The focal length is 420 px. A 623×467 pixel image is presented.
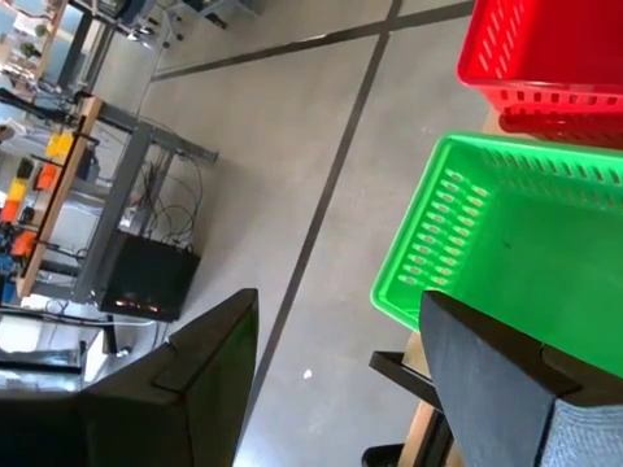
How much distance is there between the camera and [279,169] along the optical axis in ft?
7.834

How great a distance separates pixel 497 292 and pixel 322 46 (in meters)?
2.419

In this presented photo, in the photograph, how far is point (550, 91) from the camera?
20.6 cm

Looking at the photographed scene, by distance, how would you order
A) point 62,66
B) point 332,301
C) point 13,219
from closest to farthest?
point 332,301, point 13,219, point 62,66

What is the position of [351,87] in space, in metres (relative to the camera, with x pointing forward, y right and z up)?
(2.107, 0.198, 0.731)

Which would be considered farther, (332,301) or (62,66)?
(62,66)

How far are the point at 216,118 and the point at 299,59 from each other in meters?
0.906

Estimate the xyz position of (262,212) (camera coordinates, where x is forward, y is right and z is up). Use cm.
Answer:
(240.5, -27.8, 12.2)

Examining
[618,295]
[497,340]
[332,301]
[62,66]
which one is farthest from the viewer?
[62,66]

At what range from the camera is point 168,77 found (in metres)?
4.050

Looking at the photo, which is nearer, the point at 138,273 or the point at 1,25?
the point at 138,273

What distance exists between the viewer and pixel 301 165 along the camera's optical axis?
88.34 inches

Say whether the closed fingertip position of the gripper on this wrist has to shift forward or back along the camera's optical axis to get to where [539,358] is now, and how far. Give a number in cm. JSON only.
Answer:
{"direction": "back", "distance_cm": 4.1}

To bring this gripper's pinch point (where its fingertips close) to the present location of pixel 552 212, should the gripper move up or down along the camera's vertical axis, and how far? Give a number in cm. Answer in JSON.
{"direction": "up", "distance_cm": 3.3}

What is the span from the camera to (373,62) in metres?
2.026

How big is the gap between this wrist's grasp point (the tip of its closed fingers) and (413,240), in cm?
15.3

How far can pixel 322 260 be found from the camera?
1.947m

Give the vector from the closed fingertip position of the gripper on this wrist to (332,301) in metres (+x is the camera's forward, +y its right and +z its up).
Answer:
(1.719, 0.084, -0.276)

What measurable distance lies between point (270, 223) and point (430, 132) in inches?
39.90

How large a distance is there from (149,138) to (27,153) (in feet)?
2.342

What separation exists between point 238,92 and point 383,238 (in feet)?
6.013

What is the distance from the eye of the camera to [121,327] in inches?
130.08

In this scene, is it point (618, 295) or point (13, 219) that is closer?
point (618, 295)

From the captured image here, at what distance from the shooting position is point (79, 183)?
8.761 feet

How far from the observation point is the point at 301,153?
7.445ft

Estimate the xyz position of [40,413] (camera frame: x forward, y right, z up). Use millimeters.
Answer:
(34, -22, -15)

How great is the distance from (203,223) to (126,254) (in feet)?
1.745
